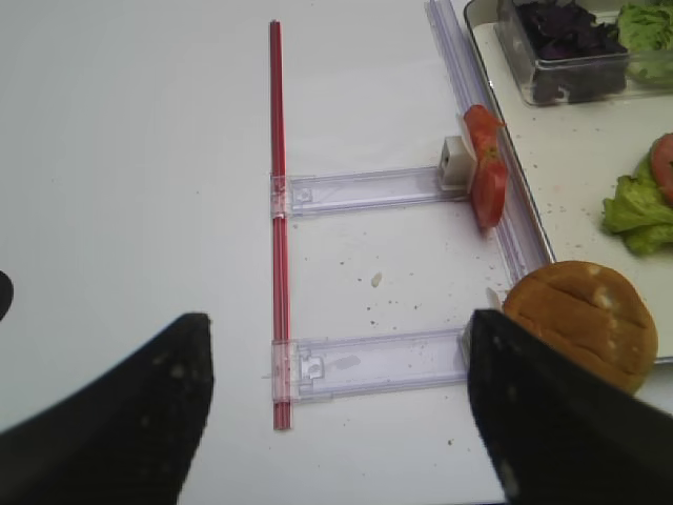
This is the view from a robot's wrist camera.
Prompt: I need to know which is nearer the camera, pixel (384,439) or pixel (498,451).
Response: Pixel (498,451) is closer.

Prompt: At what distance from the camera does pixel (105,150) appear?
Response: It's about 0.446 metres away.

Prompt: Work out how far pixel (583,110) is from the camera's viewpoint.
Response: Pixel (583,110) sits about 0.441 metres away.

